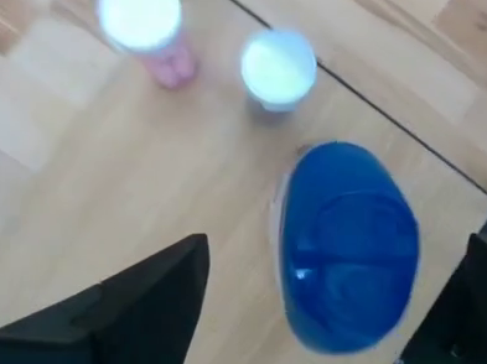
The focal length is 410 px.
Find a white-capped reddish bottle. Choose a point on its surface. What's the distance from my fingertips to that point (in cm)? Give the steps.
Where the fingertips would meet: at (343, 251), depth ≈ 10.9 cm
White-capped reddish bottle: at (139, 6), depth ≈ 13.2 cm
Ahead = object depth − fingertip depth = 13.2 − 10.9 = 2.3 cm
Right of the fingertips ≈ -6.5 cm
Down from the fingertips ≈ -7.6 cm
Distance = √(ahead² + right² + down²) = √(2.3² + (-6.5)² + (-7.6)²) = 10.3 cm
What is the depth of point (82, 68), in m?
0.229
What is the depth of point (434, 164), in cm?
21.2
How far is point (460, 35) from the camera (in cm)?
26.2
